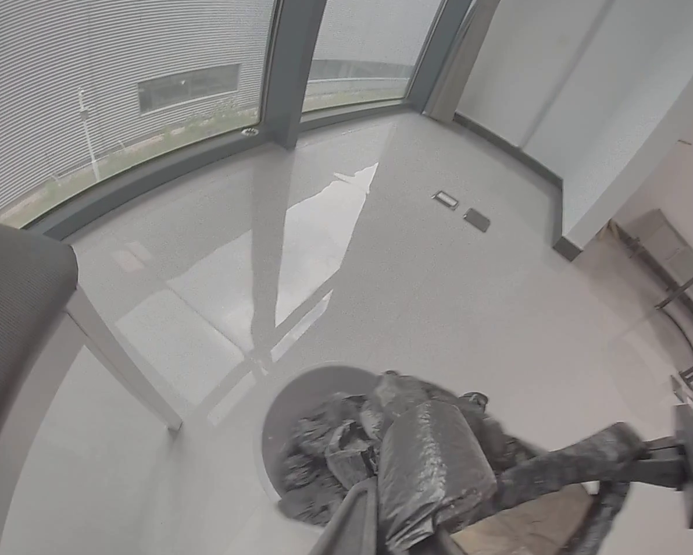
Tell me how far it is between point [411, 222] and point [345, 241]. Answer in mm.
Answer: 322
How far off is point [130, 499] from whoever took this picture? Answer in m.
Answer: 0.383
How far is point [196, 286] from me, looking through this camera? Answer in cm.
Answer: 72.5
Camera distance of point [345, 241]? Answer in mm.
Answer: 966
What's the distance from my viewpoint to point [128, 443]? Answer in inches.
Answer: 17.7
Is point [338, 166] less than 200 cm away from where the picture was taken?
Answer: yes
